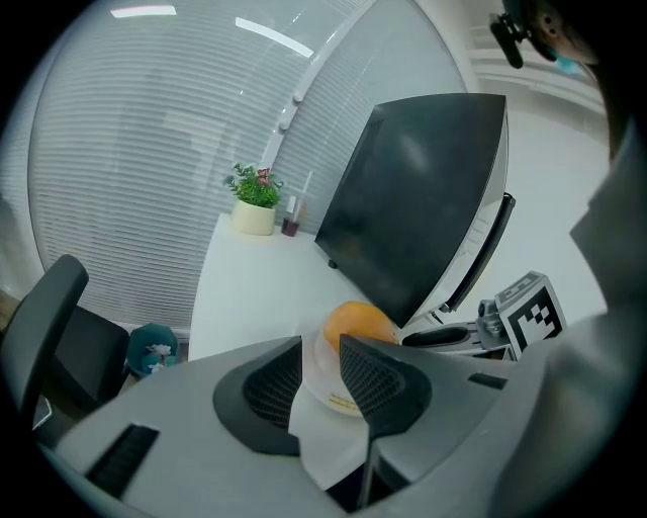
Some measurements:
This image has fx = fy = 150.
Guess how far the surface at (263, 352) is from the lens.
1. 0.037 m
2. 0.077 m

2

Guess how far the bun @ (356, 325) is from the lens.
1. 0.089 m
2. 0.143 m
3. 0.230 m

2

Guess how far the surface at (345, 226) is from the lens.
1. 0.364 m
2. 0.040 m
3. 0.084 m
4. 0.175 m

1

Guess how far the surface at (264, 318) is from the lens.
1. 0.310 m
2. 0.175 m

2

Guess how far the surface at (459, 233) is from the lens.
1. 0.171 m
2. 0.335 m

1

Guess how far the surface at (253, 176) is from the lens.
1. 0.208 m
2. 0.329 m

2

